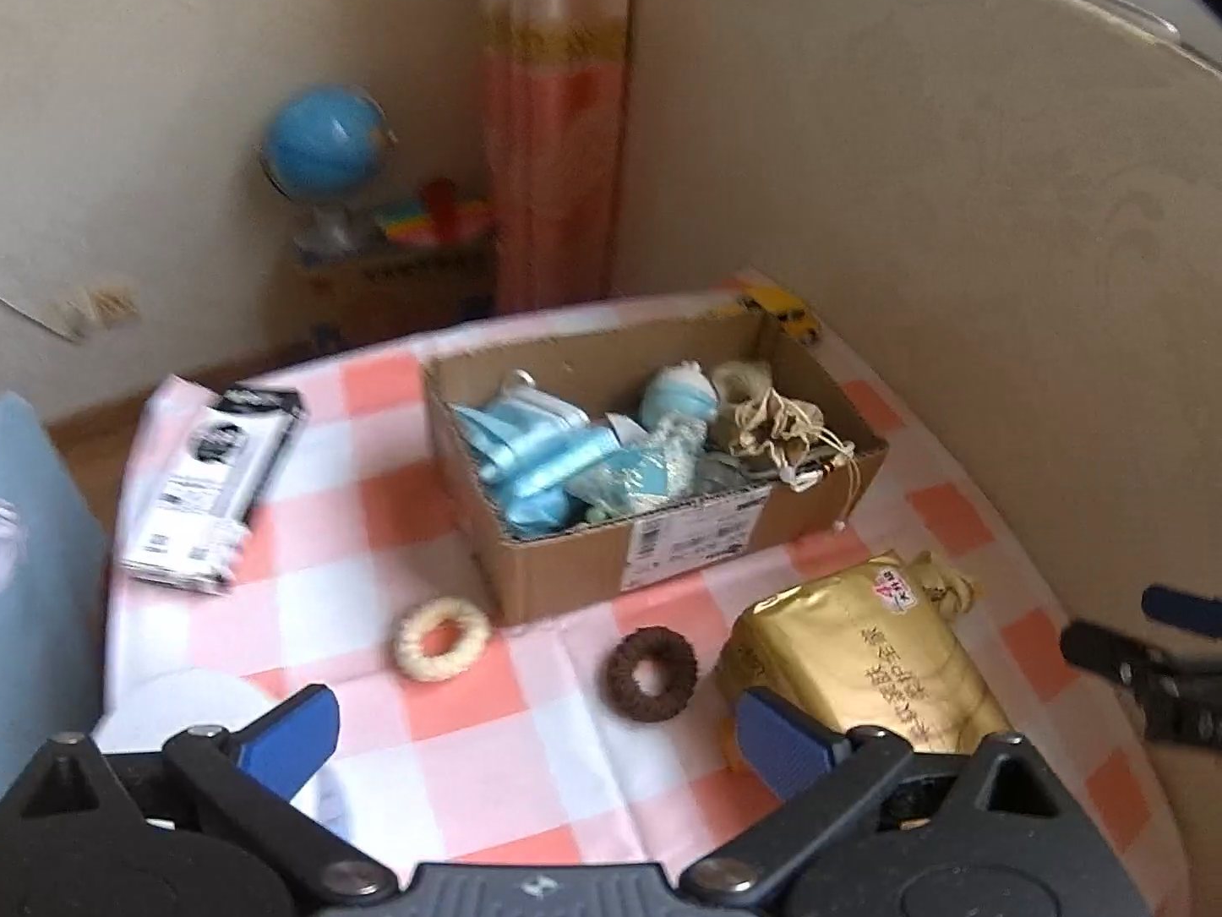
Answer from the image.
What does the cream scrunchie at x=450, y=609 measure across? Tell me briefly. -> Approximately 0.048 metres.
How much jaw opening does the brown scrunchie at x=665, y=647 require? Tell me briefly. -> 0.041 metres wide.
Compare the gold tissue pack with the brown scrunchie at x=665, y=647: which one is closer to the camera? Tell me briefly. -> the gold tissue pack
